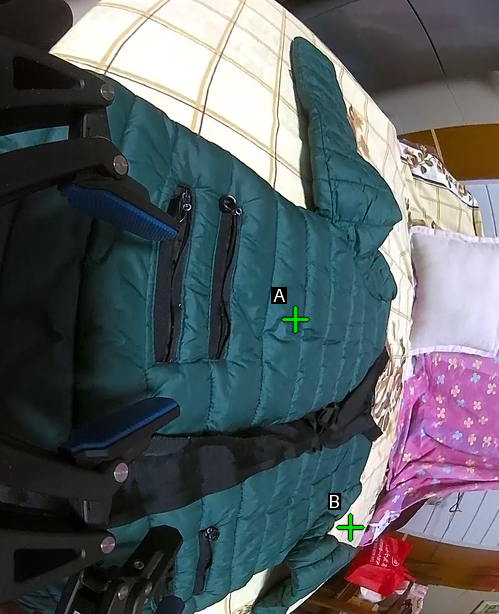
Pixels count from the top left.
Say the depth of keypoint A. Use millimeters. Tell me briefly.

240 millimeters, roughly.

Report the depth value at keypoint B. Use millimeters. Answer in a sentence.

That's 513 millimeters.

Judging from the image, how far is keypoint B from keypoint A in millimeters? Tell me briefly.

Close to 675 millimeters.

